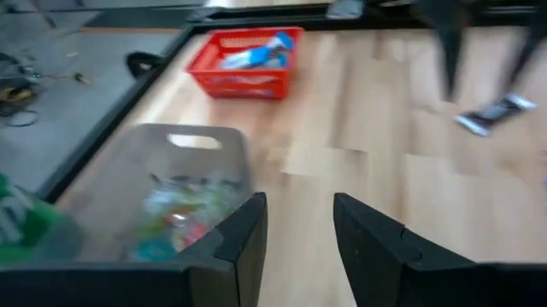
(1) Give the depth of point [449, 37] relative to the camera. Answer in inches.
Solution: 7.7 in.
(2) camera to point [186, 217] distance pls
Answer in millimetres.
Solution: 258 mm.
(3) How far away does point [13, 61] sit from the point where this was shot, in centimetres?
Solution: 273.3 cm.
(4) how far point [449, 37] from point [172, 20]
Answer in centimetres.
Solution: 319.3 cm.
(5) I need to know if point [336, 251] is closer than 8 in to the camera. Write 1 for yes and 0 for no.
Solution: 0
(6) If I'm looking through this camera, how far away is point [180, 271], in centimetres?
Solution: 3.5 cm.
